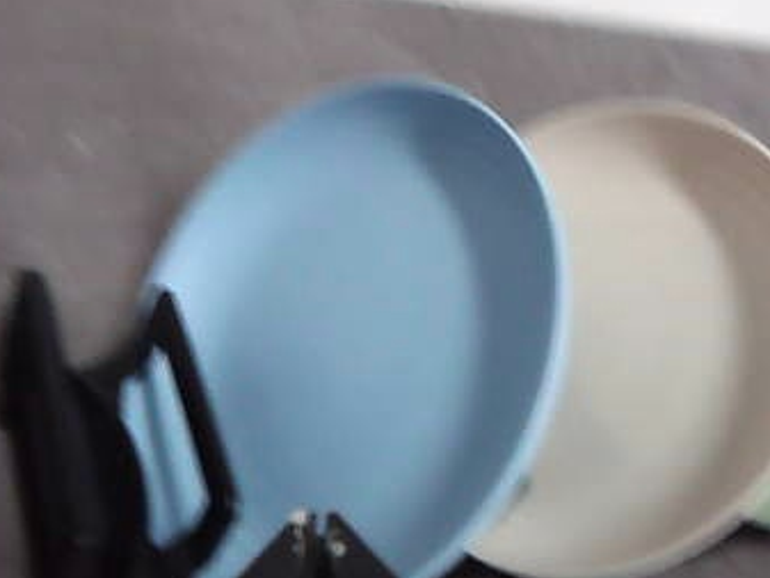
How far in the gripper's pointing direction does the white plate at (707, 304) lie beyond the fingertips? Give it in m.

Around 0.277 metres to go.

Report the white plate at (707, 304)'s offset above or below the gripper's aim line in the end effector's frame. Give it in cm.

The gripper should go 6.0 centimetres down.

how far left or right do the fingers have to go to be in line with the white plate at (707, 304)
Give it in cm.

Best guess: 15.5 centimetres to the right.

